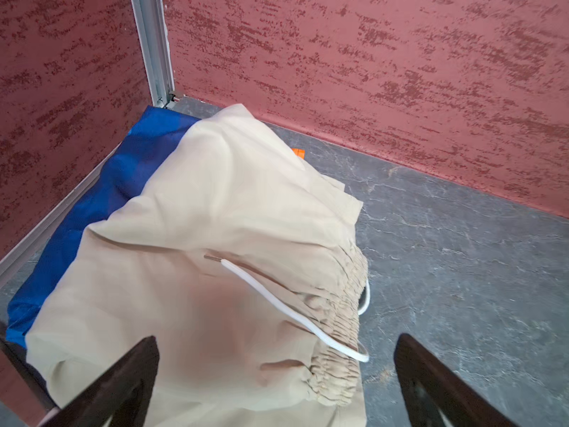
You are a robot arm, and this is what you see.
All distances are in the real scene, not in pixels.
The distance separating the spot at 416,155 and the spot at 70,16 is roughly 57.5cm.
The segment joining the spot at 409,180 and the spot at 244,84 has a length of 35.4cm.
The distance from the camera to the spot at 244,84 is 45.5cm.
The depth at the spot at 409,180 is 45.4cm.
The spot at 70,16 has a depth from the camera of 28.0cm.
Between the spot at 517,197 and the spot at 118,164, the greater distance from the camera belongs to the spot at 517,197.
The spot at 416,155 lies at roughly 48.7cm from the camera.
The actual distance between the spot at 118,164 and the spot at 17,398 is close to 21.3cm.
